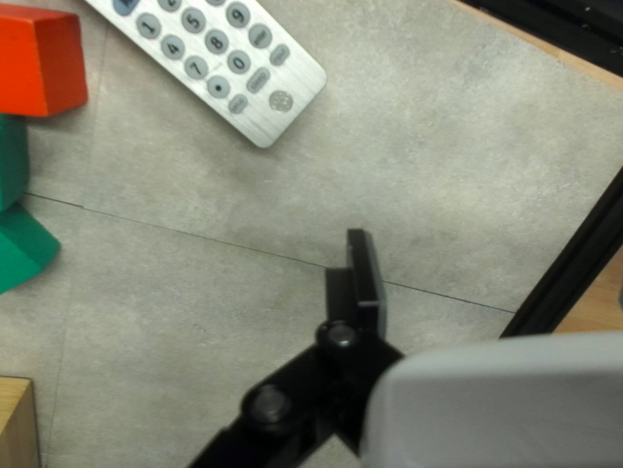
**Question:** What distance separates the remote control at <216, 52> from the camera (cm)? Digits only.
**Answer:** 20.6

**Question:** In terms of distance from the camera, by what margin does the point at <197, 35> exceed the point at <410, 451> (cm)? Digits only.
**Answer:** 13.6

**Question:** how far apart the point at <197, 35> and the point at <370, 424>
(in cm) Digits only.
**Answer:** 18.4

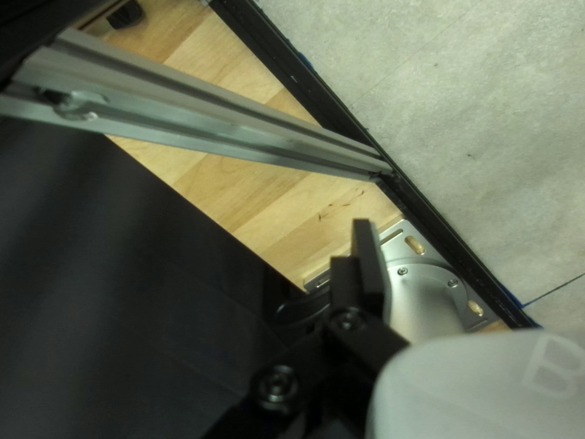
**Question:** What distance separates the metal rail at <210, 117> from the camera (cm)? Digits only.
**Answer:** 16.9

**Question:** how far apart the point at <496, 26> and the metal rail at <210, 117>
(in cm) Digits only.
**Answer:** 25.7

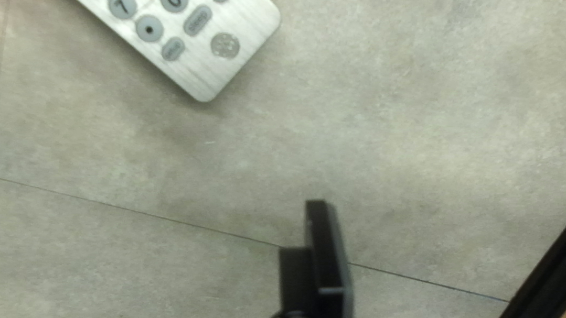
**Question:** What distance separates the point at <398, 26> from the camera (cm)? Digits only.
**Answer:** 24.8

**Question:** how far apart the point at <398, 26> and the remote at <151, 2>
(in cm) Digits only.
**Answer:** 10.4

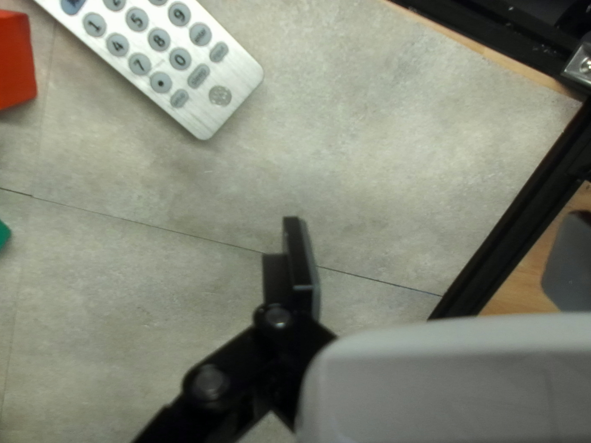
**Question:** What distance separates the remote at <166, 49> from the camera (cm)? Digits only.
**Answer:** 20.1

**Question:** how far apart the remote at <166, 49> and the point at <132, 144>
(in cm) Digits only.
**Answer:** 6.3

